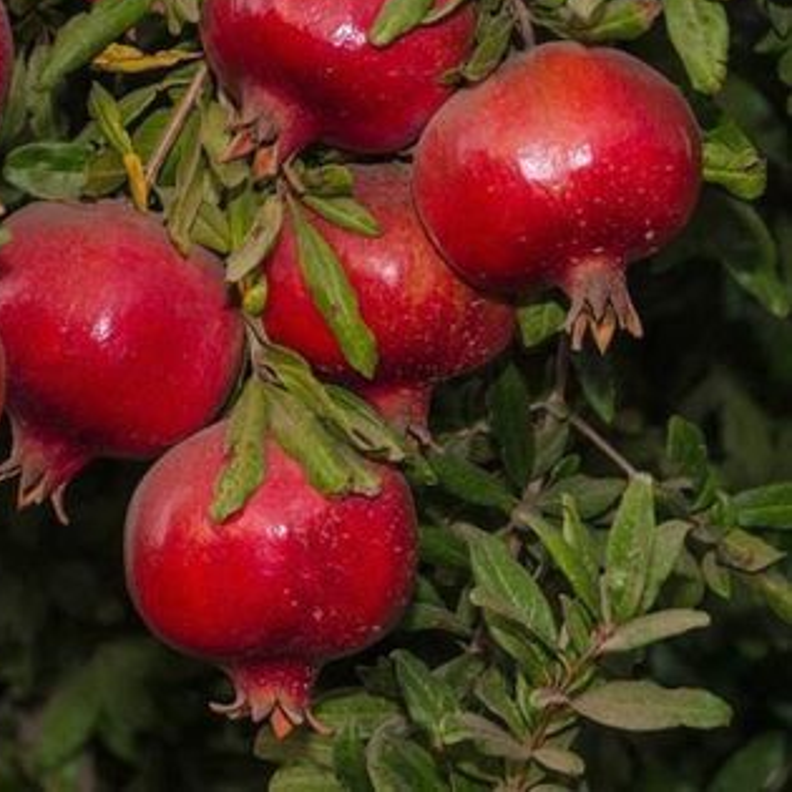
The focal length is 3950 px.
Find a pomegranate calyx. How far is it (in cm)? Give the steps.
Position in the image: (272, 697)
Endpoints: (209, 702), (310, 702)
Span in the image = 310 - 209 = 101 px
Physical span: about 3.2 cm
Depth = focal length * physical span / span in the image = 3950 * 3.2 / 101 = 125.1 cm
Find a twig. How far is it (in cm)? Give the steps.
Position in the image: (174, 124)
Endpoints: (147, 189), (204, 64)
Span in the image = sqrt((204 - 147)^2 + (189 - 64)^2) = 137 px
Physical span: about 4.4 cm
Depth = focal length * physical span / span in the image = 3950 * 4.4 / 137 = 126.9 cm
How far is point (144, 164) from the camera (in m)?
1.284
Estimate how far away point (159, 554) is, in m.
1.220
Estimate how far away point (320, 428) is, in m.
1.233
